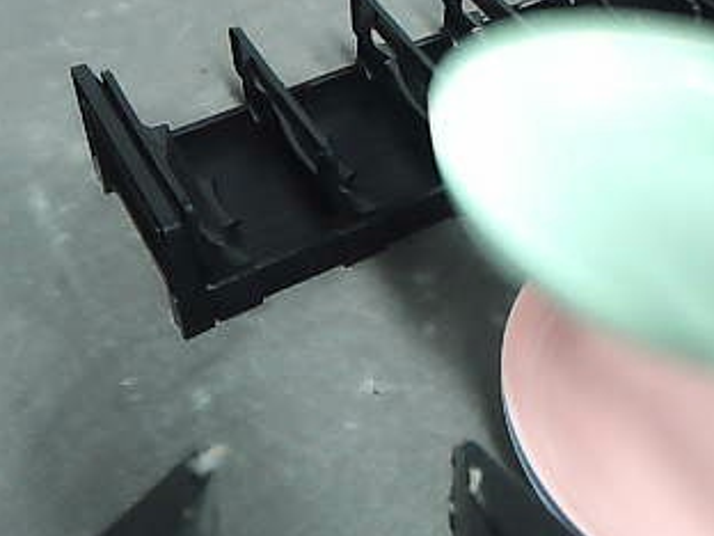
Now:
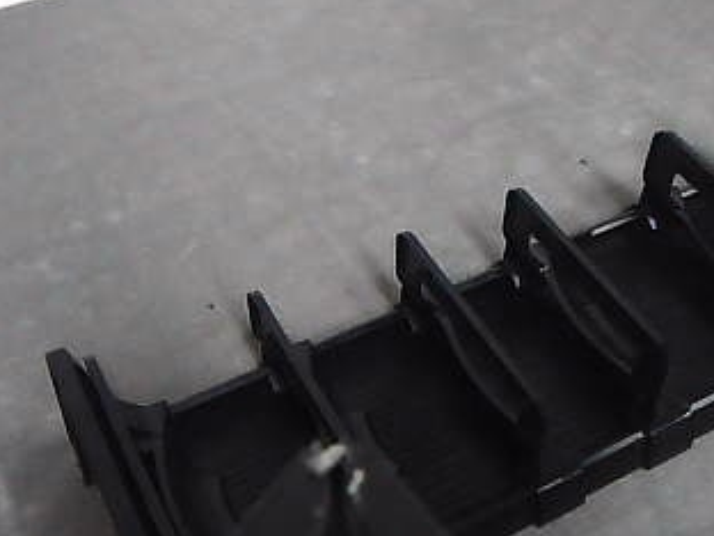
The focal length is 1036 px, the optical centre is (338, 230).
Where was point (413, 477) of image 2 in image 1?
[365, 179]
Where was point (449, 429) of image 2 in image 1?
[395, 147]
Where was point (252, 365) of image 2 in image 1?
[237, 104]
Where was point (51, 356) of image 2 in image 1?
[76, 71]
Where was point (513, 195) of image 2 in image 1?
out of view
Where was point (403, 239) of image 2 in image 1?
out of view
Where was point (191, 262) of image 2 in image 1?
[186, 39]
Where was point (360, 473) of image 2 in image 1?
on the gripper
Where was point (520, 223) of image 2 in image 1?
out of view
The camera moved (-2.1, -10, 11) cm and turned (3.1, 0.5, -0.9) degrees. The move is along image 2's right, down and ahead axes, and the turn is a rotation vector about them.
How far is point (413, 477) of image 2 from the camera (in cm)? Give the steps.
Same point in image 1: (365, 179)
Lens distortion: small
With the camera's turn undone = (365, 179) rotated by (-3.1, -0.5, 0.9) degrees = (356, 235)
Parallax in y = 235 - 477 = -242 px
Pixels from centre = 235 - 230 = 5 px
Depth = (focal length * move down - pixels from centre * move ahead) / parallax = (1036 * (-10) - 5 * 11) / (-242) = (-10360 - 55) / (-242) = -10415 / (-242) = 43.0 cm
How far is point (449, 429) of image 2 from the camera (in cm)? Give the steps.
Same point in image 1: (395, 147)
Lens distortion: small
With the camera's turn undone = (395, 147) rotated by (-3.1, -0.5, 0.9) degrees = (387, 204)
Parallax in y = 204 - 429 = -225 px
Pixels from centre = 204 - 230 = -26 px
Depth = (focal length * move down - pixels from centre * move ahead) / parallax = (1036 * (-10) - (-26) * 11) / (-225) = (-10360 - (-286)) / (-225) = -10074 / (-225) = 44.8 cm
